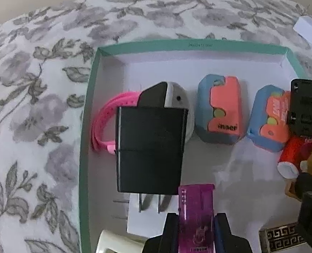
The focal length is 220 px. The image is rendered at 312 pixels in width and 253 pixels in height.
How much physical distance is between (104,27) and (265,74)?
23.6 centimetres

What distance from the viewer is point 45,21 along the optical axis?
337mm

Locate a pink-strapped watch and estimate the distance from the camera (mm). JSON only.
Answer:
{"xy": [104, 122], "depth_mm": 203}

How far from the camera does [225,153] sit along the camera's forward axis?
0.186 meters

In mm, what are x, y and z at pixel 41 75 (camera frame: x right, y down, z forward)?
(-151, -71, 258)

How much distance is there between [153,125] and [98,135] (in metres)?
0.086

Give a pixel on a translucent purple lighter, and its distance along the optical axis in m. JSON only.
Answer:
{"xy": [197, 240], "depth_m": 0.105}

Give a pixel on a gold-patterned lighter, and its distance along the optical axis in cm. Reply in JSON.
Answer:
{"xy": [281, 236], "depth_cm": 13.2}

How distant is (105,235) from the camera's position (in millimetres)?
127

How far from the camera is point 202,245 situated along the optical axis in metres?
0.103

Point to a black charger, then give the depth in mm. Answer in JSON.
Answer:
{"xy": [150, 151], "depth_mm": 123}

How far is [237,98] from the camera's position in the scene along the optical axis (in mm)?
195

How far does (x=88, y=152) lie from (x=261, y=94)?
0.170 meters

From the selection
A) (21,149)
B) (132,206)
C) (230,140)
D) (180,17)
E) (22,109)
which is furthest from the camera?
(180,17)

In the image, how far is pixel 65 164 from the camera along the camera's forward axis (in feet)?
0.628

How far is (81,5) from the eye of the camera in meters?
0.354

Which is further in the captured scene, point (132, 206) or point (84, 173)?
point (84, 173)

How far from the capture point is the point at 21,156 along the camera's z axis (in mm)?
199

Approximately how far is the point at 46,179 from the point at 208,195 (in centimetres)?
15.0

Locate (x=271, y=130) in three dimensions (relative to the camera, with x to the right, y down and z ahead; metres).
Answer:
(0.100, 0.001, 0.175)

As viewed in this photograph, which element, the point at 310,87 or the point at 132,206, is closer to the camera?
the point at 132,206
